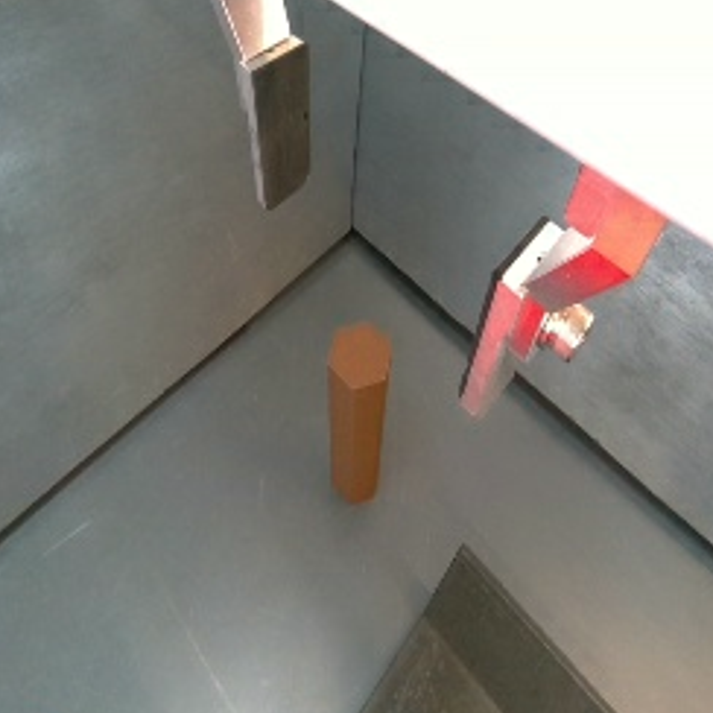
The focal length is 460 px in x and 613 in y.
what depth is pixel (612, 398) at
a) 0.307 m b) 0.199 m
a
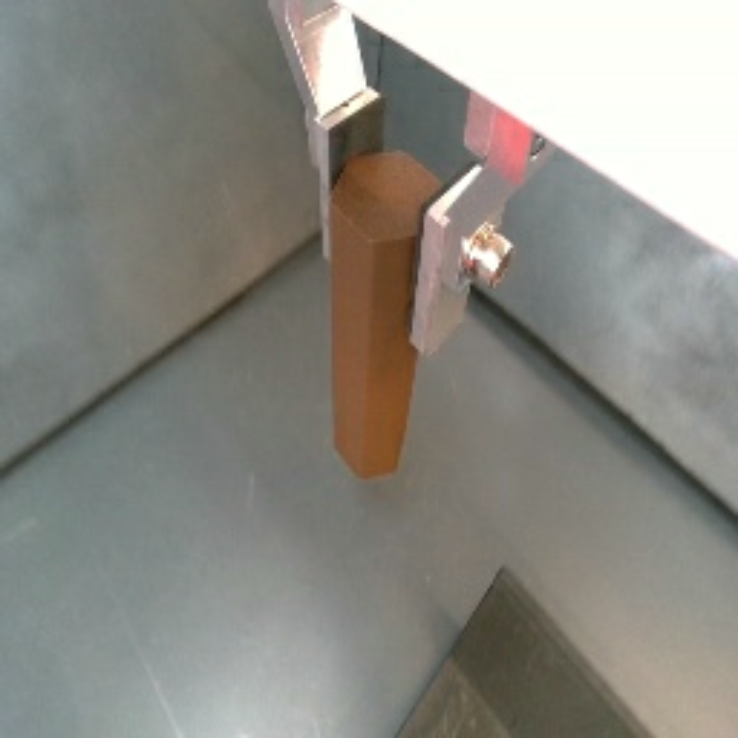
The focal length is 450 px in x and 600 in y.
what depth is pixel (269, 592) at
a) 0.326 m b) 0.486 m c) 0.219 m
c
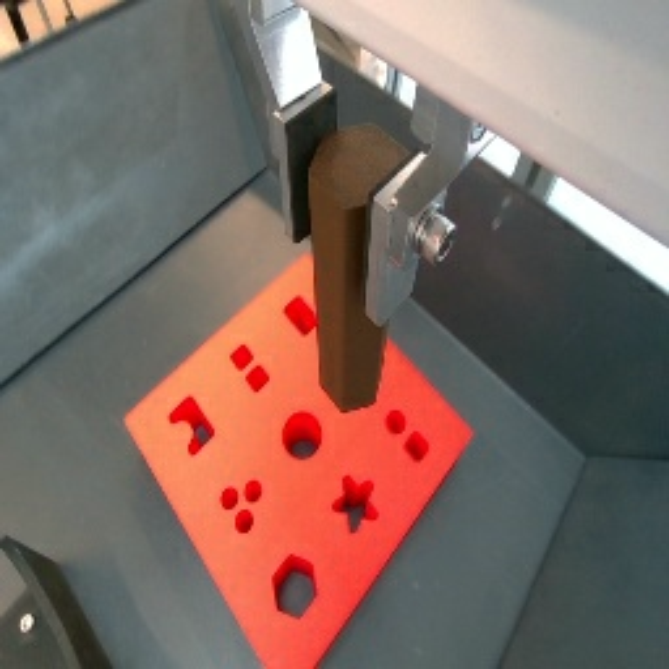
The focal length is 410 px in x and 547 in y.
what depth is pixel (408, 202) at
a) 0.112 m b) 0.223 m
a
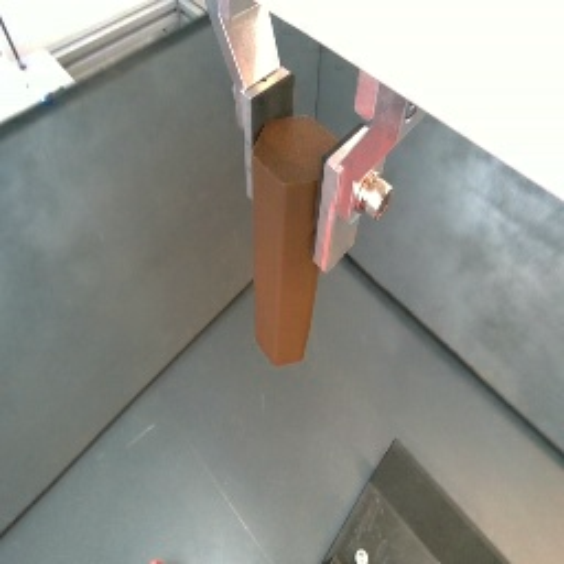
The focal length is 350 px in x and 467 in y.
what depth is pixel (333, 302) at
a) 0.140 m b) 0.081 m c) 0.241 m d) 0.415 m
d
